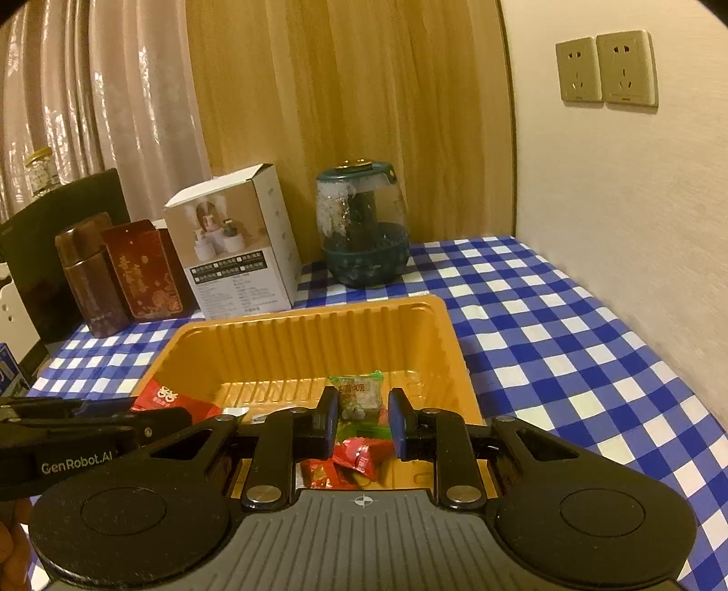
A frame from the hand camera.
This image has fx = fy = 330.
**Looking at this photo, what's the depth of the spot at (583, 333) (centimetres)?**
Looks like 31.8 centimetres.

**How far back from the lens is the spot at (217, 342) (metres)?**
About 0.323 metres.

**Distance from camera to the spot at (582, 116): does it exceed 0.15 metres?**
yes

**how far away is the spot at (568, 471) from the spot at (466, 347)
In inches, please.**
The distance is about 11.1 inches.

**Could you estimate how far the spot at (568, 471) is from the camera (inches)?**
About 2.3 inches from the camera.

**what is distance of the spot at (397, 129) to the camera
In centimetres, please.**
That's 46.5 centimetres.

